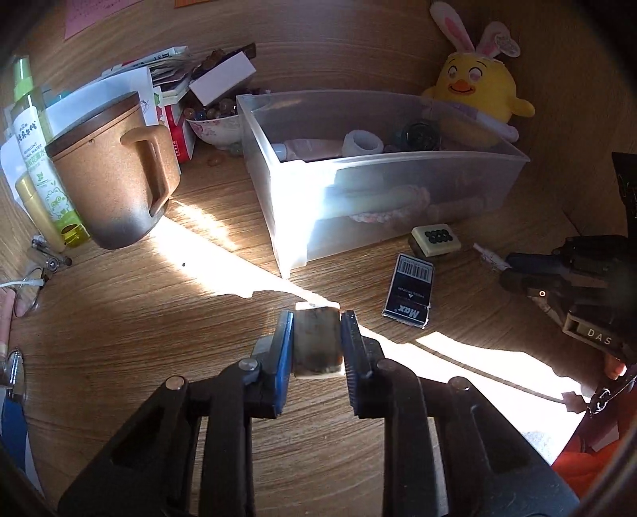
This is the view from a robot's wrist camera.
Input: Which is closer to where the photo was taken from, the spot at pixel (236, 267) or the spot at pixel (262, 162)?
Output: spot at pixel (262, 162)
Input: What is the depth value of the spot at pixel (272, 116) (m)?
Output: 0.213
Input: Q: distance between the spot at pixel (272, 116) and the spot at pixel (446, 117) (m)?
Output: 0.220
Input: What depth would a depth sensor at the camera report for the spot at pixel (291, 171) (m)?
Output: 0.098
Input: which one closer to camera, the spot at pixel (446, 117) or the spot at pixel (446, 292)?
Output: spot at pixel (446, 292)
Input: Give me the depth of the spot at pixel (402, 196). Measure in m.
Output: 0.142
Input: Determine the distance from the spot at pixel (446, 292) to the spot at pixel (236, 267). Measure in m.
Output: 0.144
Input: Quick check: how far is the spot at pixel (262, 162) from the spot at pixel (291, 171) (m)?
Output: 0.023
